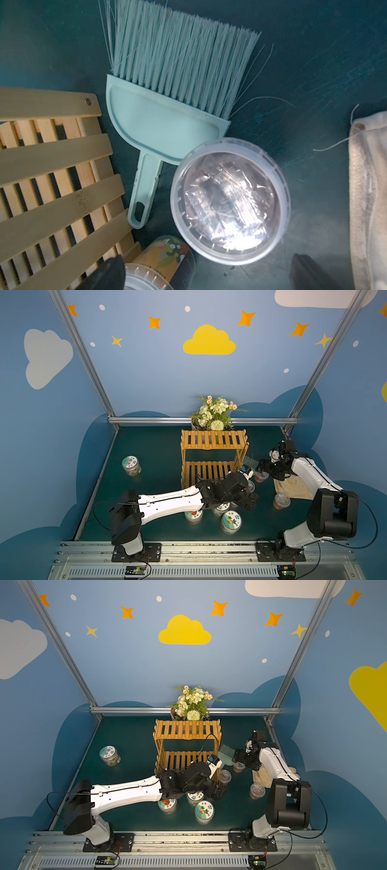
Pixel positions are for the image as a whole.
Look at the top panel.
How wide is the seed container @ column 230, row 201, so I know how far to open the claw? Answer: About 68 mm across.
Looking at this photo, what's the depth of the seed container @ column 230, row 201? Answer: That's 114 mm.
